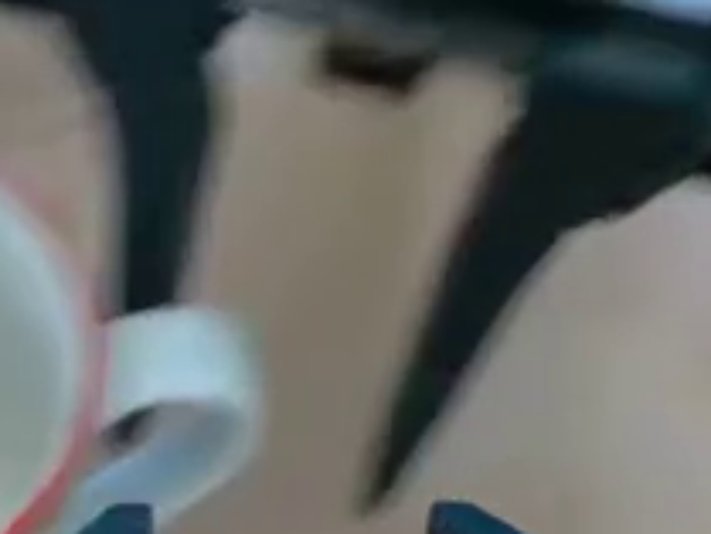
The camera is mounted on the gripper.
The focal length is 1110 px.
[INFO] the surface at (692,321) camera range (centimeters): 32.4
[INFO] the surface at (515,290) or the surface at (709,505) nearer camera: surface at (515,290)
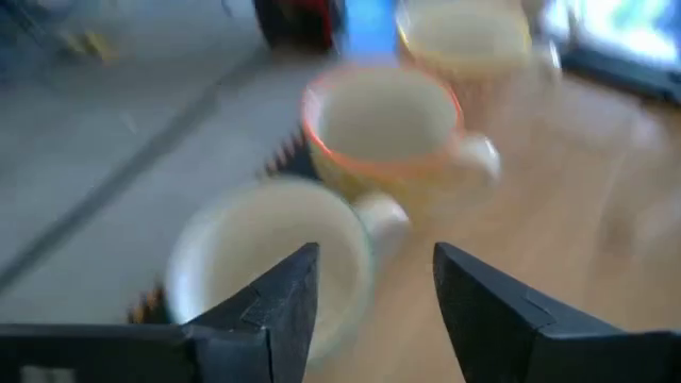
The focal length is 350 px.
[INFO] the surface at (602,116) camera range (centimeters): 32.0
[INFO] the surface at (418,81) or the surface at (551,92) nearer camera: surface at (418,81)
